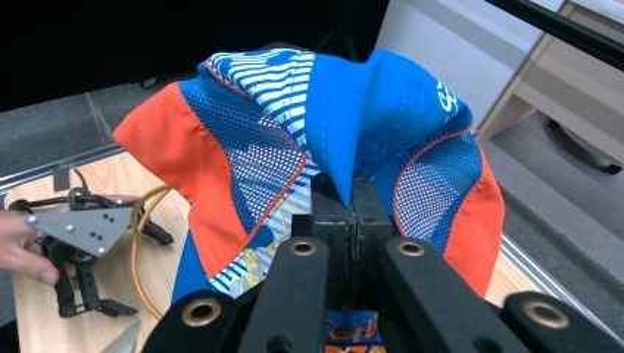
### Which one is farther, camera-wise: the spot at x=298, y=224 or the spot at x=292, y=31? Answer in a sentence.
The spot at x=292, y=31 is deeper.

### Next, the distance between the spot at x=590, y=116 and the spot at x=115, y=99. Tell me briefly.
Roughly 1.97 m in a straight line.

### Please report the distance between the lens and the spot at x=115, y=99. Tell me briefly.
About 1.51 m.

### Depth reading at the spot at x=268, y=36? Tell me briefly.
Estimated at 1.57 m.

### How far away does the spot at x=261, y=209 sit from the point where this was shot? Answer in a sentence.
That's 0.13 m.

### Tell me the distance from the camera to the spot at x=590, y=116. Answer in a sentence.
I'd say 1.14 m.

